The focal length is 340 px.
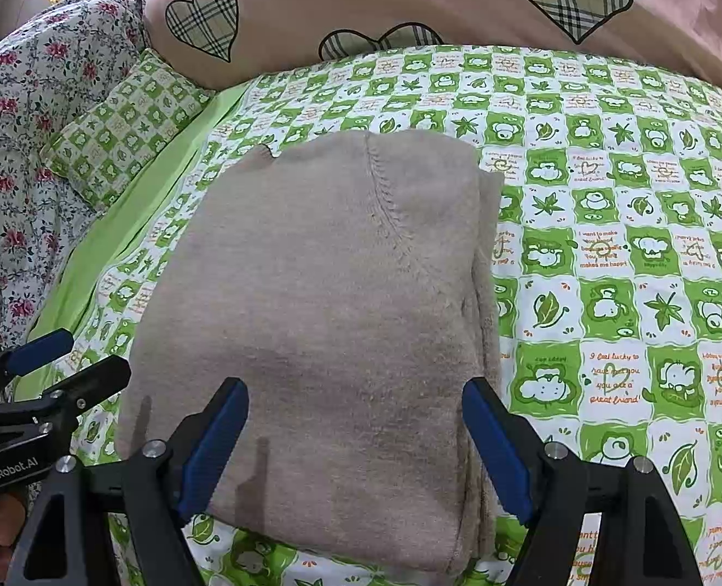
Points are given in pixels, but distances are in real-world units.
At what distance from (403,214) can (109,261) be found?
1.347 ft

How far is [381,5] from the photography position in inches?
13.83

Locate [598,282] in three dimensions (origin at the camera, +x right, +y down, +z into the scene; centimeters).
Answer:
(15.2, -0.7, 17.8)

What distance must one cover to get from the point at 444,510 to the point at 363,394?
63 millimetres

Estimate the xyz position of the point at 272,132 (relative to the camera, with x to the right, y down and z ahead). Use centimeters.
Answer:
(-11.6, -21.2, 40.0)

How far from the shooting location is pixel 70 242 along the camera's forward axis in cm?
46.8

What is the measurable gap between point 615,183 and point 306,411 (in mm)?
289

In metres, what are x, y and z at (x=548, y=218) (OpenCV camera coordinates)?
(0.143, -0.057, 0.225)

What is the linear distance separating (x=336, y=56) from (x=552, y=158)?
0.391m

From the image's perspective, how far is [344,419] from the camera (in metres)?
0.143

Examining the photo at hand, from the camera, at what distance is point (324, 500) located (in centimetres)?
12.9

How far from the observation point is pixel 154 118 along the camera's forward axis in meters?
0.524

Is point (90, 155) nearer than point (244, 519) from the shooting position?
No

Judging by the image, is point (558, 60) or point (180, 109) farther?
point (180, 109)

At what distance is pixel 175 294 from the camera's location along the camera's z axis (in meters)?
0.198

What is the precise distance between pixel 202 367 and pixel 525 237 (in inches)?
9.00

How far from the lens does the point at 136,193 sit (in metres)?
0.489

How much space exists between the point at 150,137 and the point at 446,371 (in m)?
0.695

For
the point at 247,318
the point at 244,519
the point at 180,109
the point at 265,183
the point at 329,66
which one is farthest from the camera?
the point at 180,109

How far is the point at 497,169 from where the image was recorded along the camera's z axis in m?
0.268

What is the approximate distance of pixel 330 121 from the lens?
36.6cm

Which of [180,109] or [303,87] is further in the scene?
[180,109]

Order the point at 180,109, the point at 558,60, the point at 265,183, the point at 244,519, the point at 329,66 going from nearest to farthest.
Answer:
the point at 244,519 < the point at 265,183 < the point at 558,60 < the point at 329,66 < the point at 180,109
